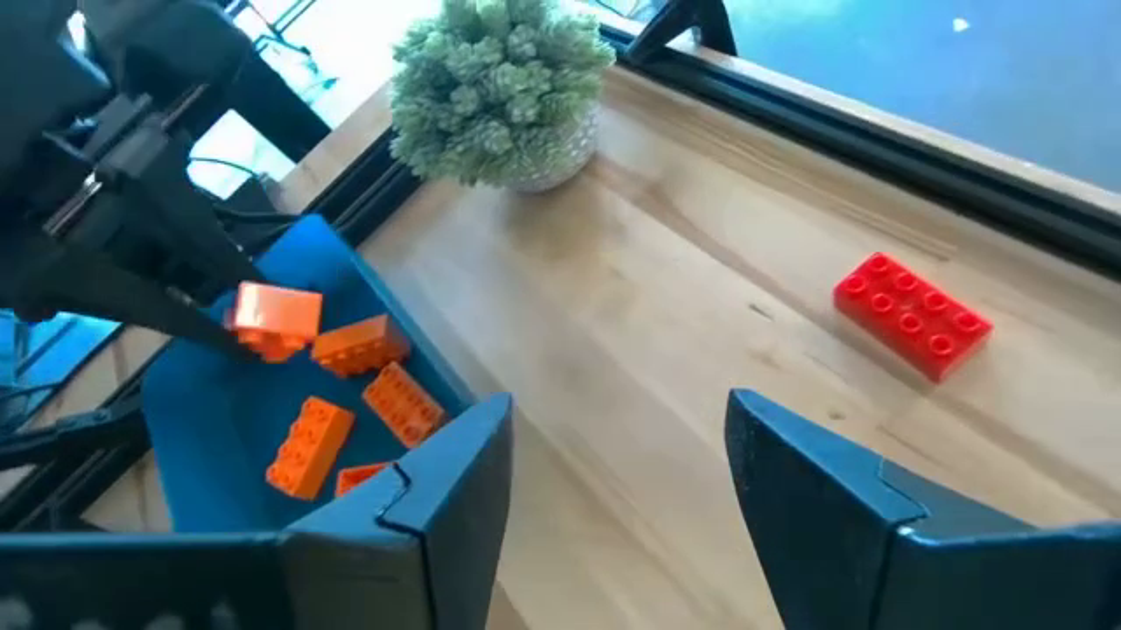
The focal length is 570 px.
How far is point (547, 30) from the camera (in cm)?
34.6
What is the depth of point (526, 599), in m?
0.306
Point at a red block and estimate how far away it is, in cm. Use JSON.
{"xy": [911, 314], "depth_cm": 27.8}
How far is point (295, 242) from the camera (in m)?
0.446
